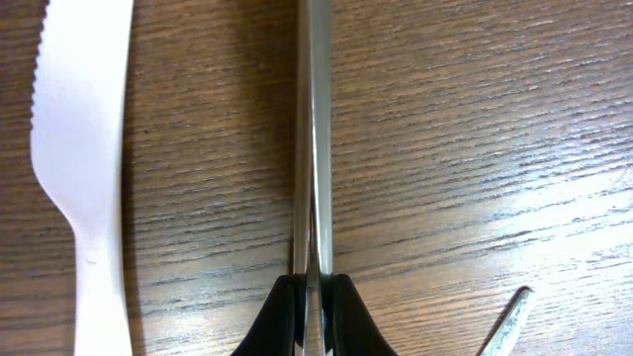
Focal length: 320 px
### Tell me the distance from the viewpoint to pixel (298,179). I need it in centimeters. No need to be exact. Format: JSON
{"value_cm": 9}

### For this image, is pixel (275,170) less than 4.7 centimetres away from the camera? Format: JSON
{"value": false}

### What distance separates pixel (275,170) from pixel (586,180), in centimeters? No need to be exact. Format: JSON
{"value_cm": 9}

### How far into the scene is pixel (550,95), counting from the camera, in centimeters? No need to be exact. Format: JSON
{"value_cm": 9}

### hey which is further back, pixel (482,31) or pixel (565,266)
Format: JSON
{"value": "pixel (565,266)"}

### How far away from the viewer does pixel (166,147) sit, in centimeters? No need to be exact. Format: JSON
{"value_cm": 9}

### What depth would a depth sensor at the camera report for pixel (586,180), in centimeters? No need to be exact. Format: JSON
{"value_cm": 10}

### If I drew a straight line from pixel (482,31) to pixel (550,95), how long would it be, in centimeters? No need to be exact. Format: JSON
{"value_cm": 3}

